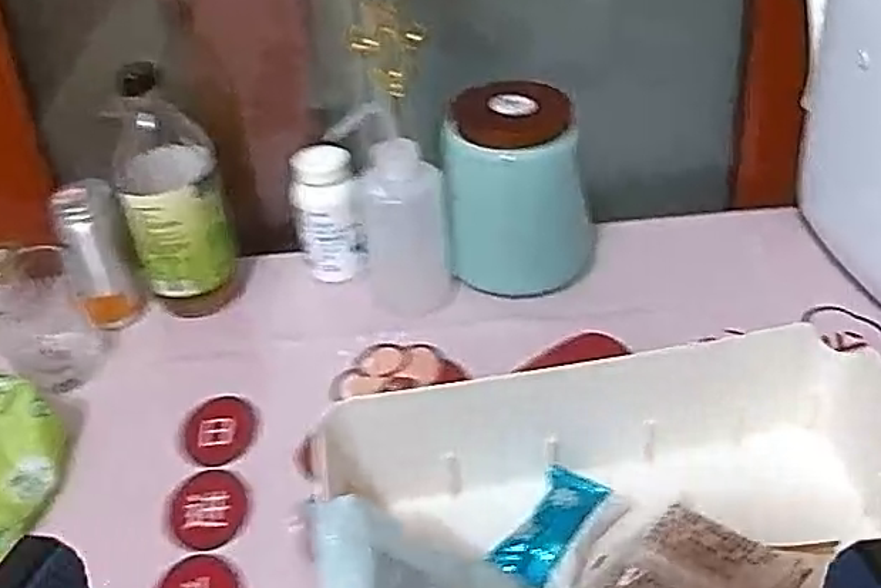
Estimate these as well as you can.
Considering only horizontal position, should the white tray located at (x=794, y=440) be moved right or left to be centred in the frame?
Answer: Left.
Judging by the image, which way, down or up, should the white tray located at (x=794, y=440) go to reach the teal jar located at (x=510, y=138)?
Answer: Up.
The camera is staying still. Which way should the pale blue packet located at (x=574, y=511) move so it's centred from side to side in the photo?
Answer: Left.
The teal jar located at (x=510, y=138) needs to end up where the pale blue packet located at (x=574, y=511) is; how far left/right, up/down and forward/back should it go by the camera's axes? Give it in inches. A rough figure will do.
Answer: Right 1 inch, down 9 inches, back 5 inches.
